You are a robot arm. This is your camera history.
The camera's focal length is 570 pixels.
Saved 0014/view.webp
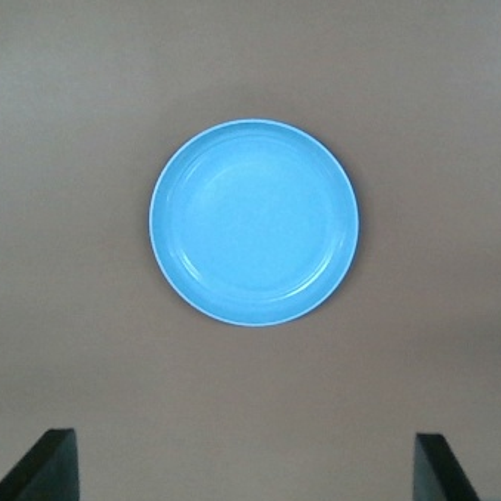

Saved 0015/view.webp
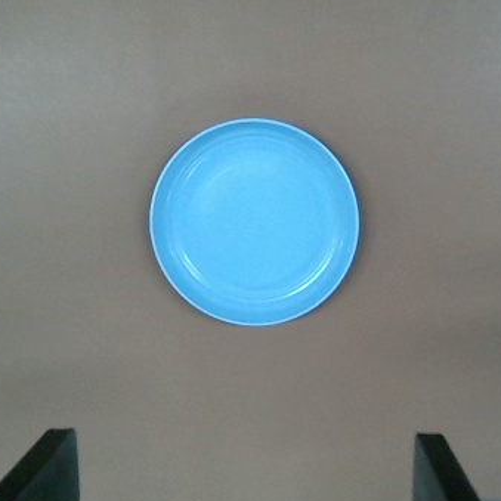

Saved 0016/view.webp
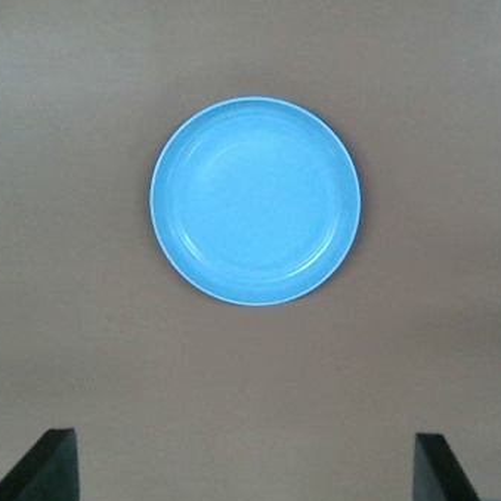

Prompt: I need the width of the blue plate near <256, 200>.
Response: approx. 20.2 centimeters

